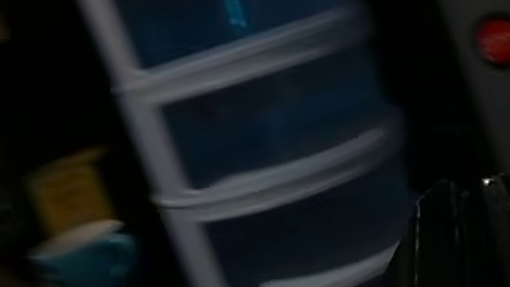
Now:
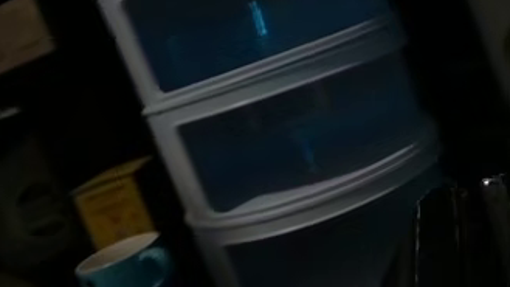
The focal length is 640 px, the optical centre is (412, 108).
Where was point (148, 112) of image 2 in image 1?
[122, 90]
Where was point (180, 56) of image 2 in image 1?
[158, 37]
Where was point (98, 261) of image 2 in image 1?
[55, 246]
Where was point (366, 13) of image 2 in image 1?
[337, 2]
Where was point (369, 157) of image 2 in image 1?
[341, 138]
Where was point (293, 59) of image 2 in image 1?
[272, 42]
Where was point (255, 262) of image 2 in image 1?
[227, 240]
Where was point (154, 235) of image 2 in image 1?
[113, 221]
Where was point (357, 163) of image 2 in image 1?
[329, 144]
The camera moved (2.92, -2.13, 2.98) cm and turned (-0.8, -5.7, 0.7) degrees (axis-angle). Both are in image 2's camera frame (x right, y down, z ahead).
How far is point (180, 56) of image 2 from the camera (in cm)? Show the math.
In image 1: (158, 37)
Lens distortion: small
Corrected for the turn = (158, 37) rotated by (0.8, 5.7, -0.7) degrees = (228, 33)
Disparity in x = 228 - 180 = 48 px
Pixels from centre = 228 - 412 = -184 px
Depth = (focal length × move right - pixels from centre × move ahead) / disparity = (640 × 2.92 - (-184) × 2.98) / 48 = (1868.8 - (-548.32)) / 48 = 2417.12 / 48 = 50.4 cm
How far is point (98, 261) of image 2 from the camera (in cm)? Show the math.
In image 1: (55, 246)
Lens distortion: small
Corrected for the turn = (55, 246) rotated by (0.8, 5.7, -0.7) degrees = (137, 234)
Disparity in x = 137 - 98 = 39 px
Pixels from centre = 137 - 412 = -275 px
Depth = (focal length × move right - pixels from centre × move ahead) / disparity = (640 × 2.92 - (-275) × 2.98) / 39 = (1868.8 - (-819.5)) / 39 = 2688.3 / 39 = 68.9 cm
